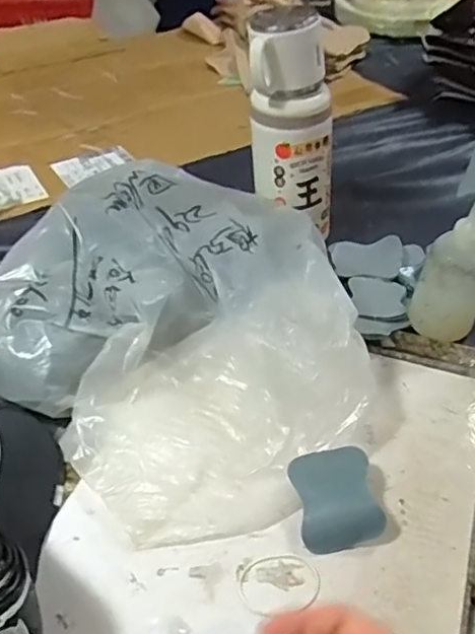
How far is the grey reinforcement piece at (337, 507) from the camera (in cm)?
43.8
